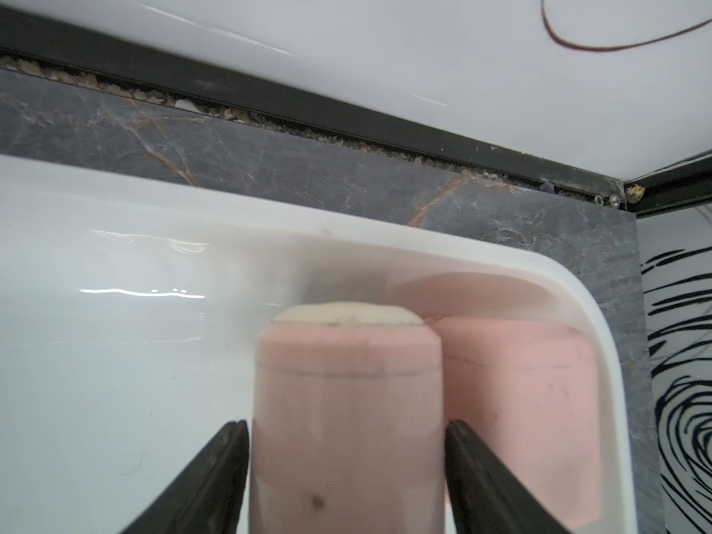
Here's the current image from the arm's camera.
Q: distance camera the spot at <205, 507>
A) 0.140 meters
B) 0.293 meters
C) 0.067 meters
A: C) 0.067 meters
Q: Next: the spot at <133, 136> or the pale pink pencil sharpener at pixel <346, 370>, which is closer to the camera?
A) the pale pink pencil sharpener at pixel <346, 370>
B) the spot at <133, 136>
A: A) the pale pink pencil sharpener at pixel <346, 370>
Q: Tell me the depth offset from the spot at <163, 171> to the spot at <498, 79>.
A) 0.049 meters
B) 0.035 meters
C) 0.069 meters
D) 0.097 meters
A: A) 0.049 meters
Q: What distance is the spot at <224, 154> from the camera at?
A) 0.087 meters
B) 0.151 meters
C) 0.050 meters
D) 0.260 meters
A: B) 0.151 meters
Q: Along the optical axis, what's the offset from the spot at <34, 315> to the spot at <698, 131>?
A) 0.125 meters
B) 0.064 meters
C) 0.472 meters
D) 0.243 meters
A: A) 0.125 meters
